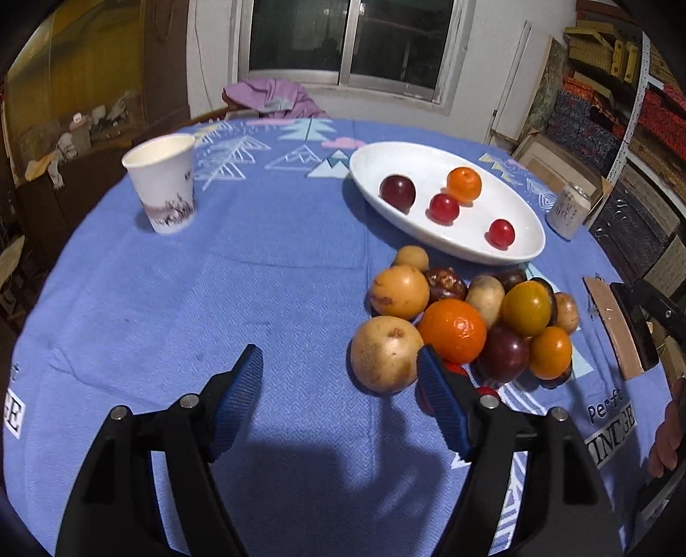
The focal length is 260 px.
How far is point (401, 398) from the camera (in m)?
0.148
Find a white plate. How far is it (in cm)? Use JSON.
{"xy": [425, 165], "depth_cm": 35.4}
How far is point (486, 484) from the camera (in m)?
0.040
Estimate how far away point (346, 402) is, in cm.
14.3
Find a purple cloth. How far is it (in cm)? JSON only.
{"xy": [272, 97], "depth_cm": 82.4}
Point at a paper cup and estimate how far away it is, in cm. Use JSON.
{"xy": [160, 165], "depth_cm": 16.4}
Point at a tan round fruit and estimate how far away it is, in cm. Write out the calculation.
Position in the image: (384, 347)
Endpoints: (377, 392), (392, 316)
Size in the image = sqrt((392 - 377)**2 + (392 - 316)**2) = 77 px
Real size ~ 4.4 cm
Distance from the camera = focal length * real size / size in the image = 260 * 4.4 / 77 = 14.9 cm
